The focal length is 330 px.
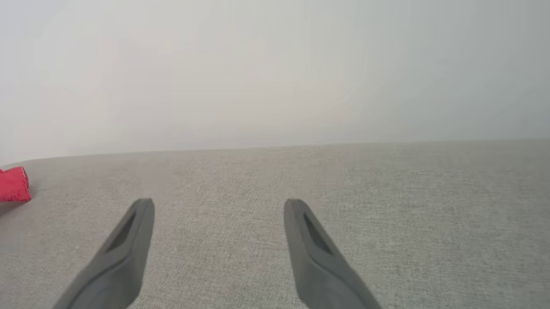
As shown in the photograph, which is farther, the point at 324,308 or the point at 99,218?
the point at 99,218

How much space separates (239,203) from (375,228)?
0.11 metres

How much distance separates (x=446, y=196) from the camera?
24.8cm

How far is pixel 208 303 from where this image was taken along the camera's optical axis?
0.628 ft

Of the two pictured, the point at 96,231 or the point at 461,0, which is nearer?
the point at 96,231

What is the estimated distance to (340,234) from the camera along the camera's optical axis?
226 mm

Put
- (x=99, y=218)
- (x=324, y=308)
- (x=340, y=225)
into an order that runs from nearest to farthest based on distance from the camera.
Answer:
(x=324, y=308) < (x=340, y=225) < (x=99, y=218)

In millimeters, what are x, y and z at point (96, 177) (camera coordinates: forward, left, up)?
(403, 231, -29)

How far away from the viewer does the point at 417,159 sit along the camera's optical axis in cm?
30.1

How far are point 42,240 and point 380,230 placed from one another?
29.7 centimetres

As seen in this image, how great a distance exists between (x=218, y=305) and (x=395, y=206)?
136 mm

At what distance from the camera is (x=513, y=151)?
28.9 centimetres

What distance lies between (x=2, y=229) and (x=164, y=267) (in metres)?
0.25

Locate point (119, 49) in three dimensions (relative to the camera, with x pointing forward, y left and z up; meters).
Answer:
(0.548, 0.265, 0.182)

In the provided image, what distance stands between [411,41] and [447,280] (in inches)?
13.92

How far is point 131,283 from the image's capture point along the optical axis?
79 mm

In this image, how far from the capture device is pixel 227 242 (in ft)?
0.77

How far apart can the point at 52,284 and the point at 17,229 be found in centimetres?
14.2

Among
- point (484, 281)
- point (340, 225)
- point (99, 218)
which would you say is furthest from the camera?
point (99, 218)

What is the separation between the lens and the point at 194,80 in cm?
54.7

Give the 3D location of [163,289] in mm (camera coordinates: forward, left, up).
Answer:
(206, 72, -89)

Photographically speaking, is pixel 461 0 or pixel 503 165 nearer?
pixel 503 165

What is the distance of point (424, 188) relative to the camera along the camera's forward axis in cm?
26.1
